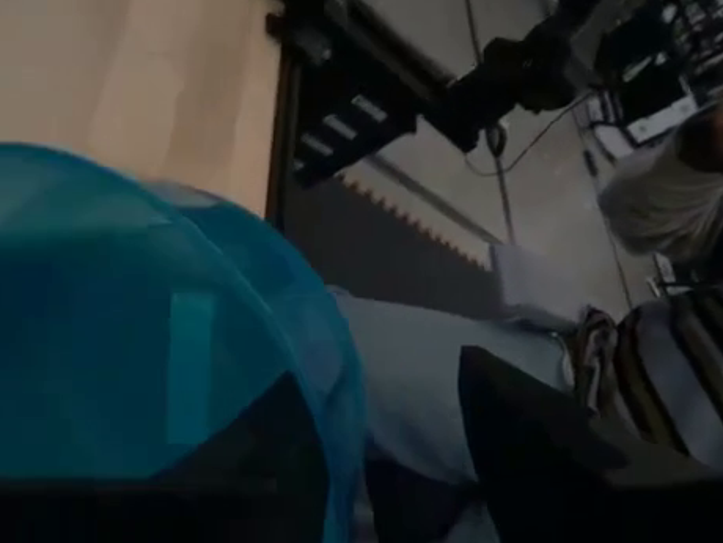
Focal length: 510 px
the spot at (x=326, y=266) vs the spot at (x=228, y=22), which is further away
spot at (x=326, y=266)
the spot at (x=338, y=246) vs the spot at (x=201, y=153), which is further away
spot at (x=338, y=246)
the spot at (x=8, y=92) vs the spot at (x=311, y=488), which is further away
spot at (x=8, y=92)
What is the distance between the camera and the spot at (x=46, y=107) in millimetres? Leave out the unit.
262
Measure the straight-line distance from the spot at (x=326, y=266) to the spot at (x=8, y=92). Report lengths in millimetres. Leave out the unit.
1294
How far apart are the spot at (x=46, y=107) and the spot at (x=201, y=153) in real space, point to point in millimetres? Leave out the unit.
91
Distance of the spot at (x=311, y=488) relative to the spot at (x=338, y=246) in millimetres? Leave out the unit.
1546
